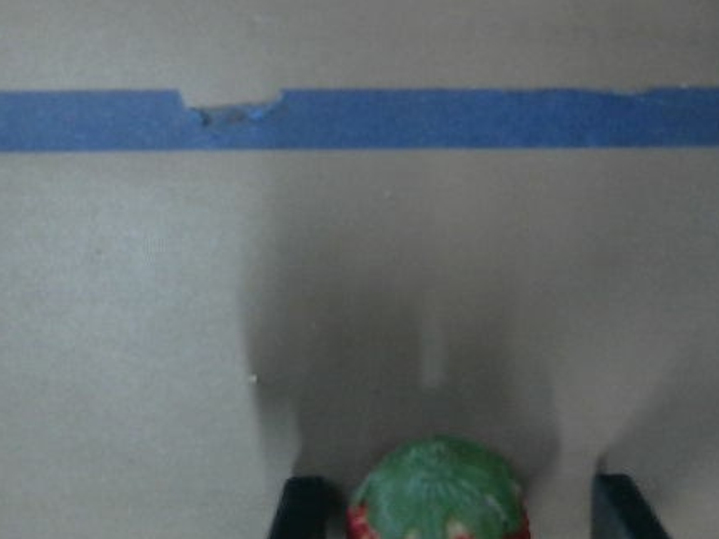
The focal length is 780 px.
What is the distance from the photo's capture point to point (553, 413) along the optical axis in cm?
14.7

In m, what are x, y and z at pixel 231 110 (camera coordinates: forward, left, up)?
(0.127, 0.021, 0.026)

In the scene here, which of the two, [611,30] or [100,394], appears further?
[100,394]

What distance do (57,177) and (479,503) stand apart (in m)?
0.089

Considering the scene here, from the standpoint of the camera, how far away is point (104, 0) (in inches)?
4.77

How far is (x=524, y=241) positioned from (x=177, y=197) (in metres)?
0.060

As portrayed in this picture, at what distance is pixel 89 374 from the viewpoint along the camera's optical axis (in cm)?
14.6

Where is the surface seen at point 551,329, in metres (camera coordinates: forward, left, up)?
(0.141, -0.035, -0.011)

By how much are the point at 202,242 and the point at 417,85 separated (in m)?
0.046

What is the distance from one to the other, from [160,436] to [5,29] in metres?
0.077

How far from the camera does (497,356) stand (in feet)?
0.469

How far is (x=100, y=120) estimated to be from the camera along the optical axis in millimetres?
128

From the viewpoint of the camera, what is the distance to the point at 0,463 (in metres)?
0.153

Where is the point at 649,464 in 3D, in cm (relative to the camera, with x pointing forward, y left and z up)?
(15.1, -5.7, -3.8)

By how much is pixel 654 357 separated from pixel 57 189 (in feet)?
0.362

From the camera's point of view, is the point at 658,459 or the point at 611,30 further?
the point at 658,459

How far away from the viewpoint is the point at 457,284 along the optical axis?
0.138 m

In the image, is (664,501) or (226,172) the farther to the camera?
(664,501)

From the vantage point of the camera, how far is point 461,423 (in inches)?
5.85

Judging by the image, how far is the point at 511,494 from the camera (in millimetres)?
134

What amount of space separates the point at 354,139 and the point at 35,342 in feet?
0.227
